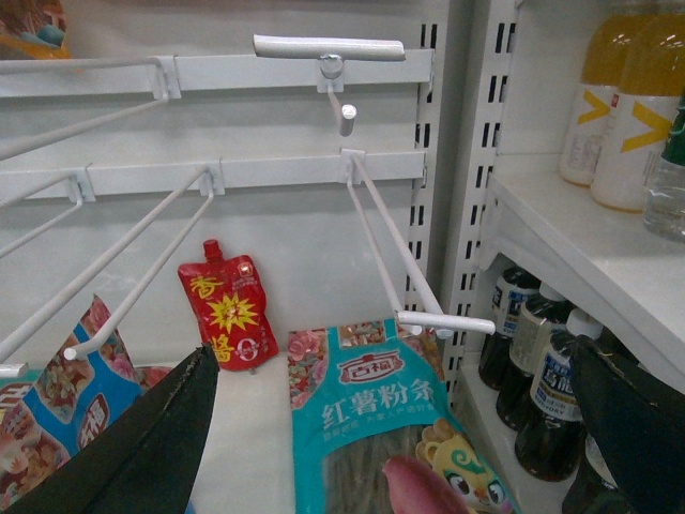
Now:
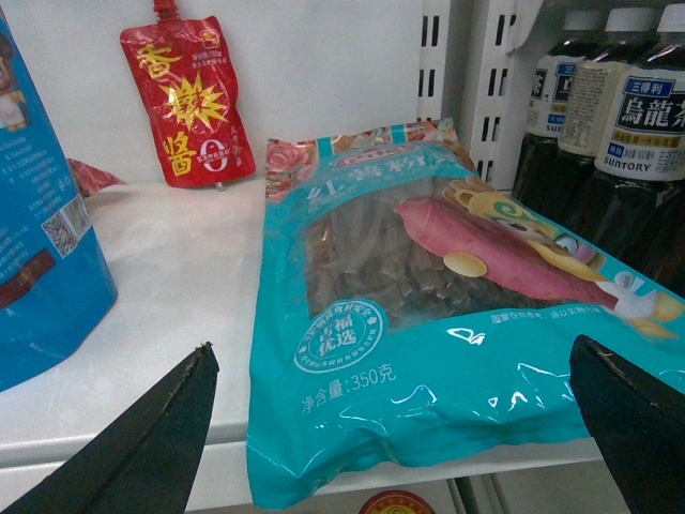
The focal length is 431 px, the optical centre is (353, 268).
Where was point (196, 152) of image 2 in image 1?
[234, 348]
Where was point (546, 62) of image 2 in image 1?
[502, 284]
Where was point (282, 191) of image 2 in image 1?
[301, 392]
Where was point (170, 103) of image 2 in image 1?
[215, 314]
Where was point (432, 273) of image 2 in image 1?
out of view
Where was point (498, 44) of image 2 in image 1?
[467, 259]
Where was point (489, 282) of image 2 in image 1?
out of view
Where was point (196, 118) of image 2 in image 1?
[234, 324]
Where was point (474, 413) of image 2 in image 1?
out of view
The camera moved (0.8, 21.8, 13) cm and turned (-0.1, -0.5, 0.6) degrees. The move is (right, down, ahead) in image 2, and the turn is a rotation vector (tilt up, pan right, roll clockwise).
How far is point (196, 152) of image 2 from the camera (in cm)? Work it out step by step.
In image 1: (234, 348)
Lens distortion: small
With the camera's turn undone = (234, 348) rotated by (0.1, 0.5, -0.6) degrees = (239, 348)
Shift in y = 348 − 152 = 196 px
Pixels from centre = 348 − 268 = 80 px
Depth = (focal length × move down − pixels from centre × move ahead) / shift = (431 × 21.8 − 80 × 13) / 196 = (9395.8 − 1040) / 196 = 8355.8 / 196 = 42.6 cm
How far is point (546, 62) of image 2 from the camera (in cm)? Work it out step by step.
In image 1: (502, 284)
Lens distortion: small
With the camera's turn undone = (502, 284) rotated by (0.1, 0.5, -0.6) degrees = (506, 282)
Shift in y = 282 − 62 = 220 px
Pixels from centre = 282 − 268 = 14 px
Depth = (focal length × move down − pixels from centre × move ahead) / shift = (431 × 21.8 − 14 × 13) / 220 = (9395.8 − 182) / 220 = 9213.8 / 220 = 41.9 cm
